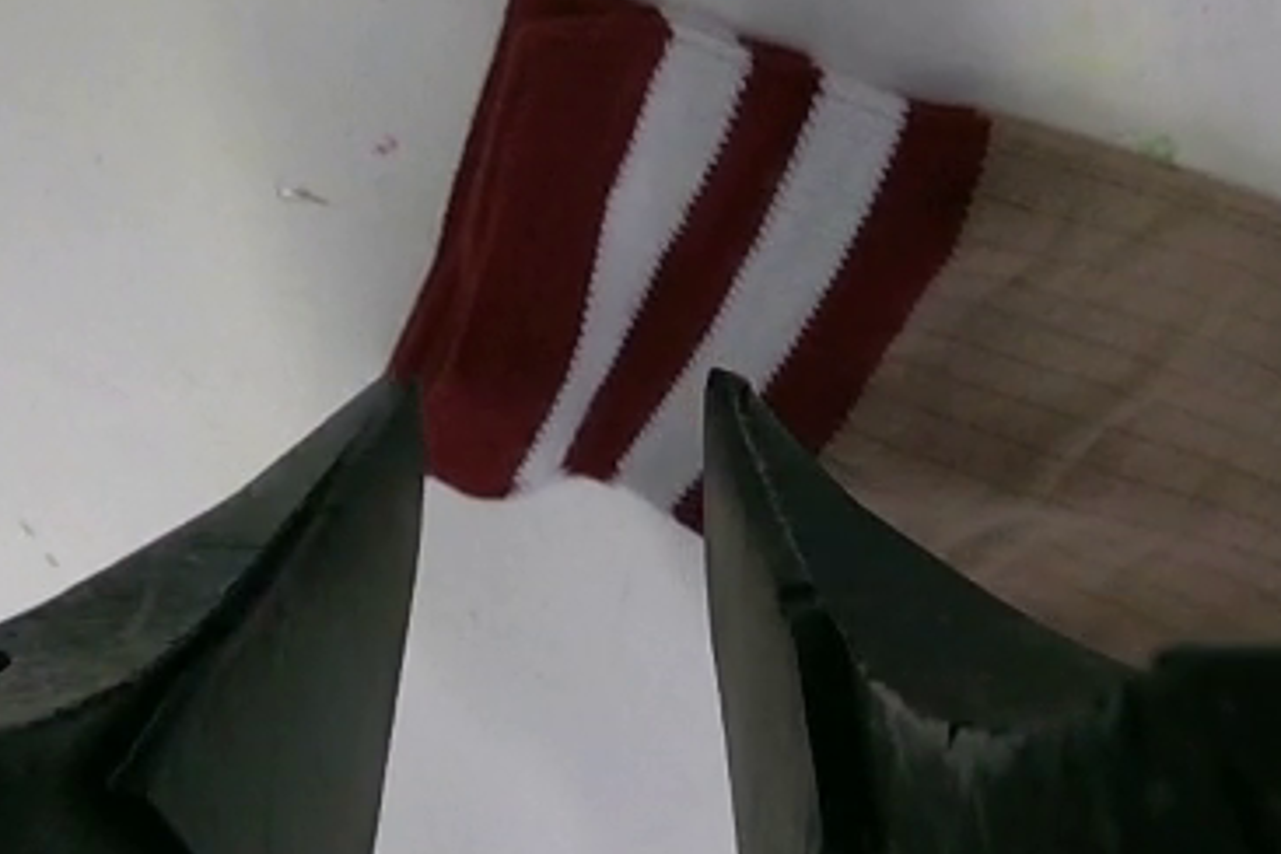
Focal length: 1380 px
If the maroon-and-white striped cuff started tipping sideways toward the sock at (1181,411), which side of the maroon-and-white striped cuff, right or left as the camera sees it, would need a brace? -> right
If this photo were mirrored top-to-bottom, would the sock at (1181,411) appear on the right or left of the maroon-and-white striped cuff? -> right
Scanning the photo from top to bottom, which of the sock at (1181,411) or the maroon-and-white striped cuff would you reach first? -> the maroon-and-white striped cuff
